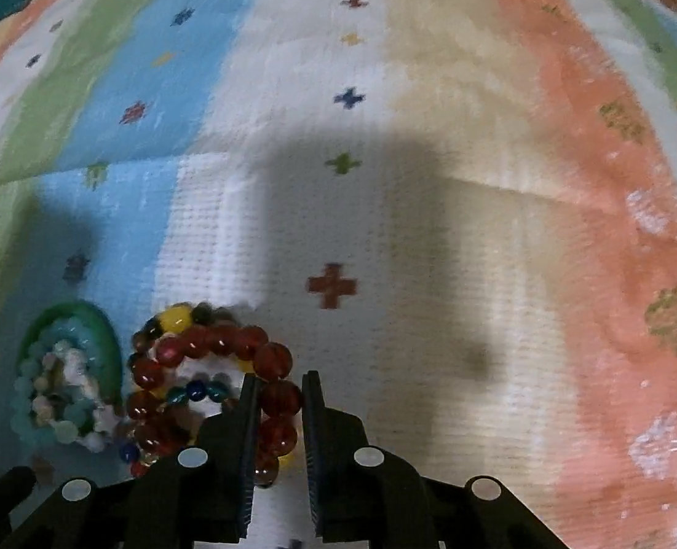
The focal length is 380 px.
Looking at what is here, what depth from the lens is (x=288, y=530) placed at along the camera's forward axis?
125 mm

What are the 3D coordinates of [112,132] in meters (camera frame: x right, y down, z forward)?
(-0.143, -0.095, 0.201)

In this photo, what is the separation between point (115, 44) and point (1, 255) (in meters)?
0.202

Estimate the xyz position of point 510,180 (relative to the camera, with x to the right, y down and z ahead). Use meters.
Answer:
(0.087, -0.047, 0.173)

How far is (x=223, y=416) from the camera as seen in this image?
0.284 feet

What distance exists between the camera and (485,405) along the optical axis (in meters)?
0.141

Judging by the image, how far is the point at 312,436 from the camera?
0.279 ft

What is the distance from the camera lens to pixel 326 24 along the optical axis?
224 millimetres

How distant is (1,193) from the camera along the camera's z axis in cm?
19.1

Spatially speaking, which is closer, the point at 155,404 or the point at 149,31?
the point at 155,404

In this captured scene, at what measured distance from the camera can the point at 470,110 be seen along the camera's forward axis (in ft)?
0.621

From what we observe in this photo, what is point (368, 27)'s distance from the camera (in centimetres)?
22.0

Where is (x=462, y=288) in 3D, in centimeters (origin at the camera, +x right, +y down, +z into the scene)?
(5.3, 0.5, 15.5)

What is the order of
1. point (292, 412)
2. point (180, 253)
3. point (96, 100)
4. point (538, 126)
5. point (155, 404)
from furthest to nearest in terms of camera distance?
point (96, 100) → point (538, 126) → point (180, 253) → point (155, 404) → point (292, 412)

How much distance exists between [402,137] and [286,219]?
7.4cm

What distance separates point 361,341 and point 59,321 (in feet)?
0.508

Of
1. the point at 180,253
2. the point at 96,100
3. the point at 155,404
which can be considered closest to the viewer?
the point at 155,404

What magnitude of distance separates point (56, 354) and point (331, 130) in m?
0.186

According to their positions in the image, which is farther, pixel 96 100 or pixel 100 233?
pixel 96 100

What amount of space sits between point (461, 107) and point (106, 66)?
0.875 ft

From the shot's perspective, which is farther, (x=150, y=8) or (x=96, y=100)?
(x=150, y=8)

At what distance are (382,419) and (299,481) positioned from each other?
41mm

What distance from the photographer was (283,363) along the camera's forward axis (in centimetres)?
12.3
